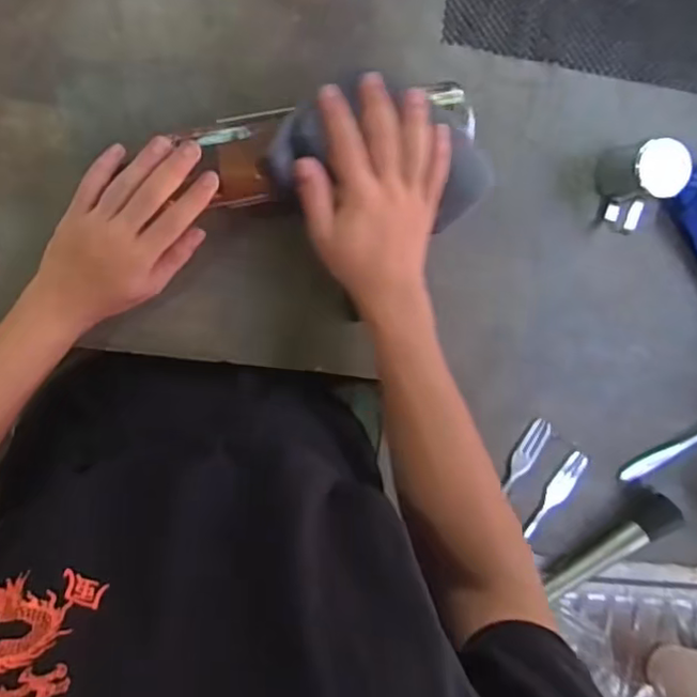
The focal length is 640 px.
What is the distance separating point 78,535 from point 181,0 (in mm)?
404

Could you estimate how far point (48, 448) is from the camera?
0.43 m

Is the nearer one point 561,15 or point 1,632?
point 1,632

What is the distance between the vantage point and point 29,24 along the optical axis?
43.8 cm

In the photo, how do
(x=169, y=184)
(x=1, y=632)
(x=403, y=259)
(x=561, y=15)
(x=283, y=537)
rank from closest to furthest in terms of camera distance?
(x=1, y=632) < (x=283, y=537) < (x=169, y=184) < (x=403, y=259) < (x=561, y=15)

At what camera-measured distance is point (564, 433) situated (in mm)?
622

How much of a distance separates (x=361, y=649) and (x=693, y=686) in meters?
0.53

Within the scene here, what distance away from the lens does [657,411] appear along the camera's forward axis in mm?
646

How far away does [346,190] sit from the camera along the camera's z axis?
457 millimetres

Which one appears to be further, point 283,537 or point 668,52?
point 668,52

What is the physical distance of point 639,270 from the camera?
613 millimetres

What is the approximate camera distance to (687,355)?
0.64 meters

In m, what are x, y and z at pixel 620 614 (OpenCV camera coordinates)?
(0.246, 0.249, 0.685)

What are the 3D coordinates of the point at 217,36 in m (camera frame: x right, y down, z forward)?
(-0.107, -0.249, 0.480)

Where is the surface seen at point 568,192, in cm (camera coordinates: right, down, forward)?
(18.3, -13.9, 59.4)

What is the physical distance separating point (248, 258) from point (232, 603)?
1.038ft

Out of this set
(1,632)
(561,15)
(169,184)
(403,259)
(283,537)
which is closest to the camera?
(1,632)

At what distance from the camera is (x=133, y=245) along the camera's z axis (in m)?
0.43

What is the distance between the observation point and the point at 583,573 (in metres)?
0.63

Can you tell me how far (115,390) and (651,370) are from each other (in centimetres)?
47.7

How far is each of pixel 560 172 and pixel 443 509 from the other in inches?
12.48

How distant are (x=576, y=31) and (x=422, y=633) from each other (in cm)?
51.2

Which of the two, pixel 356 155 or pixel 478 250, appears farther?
pixel 478 250
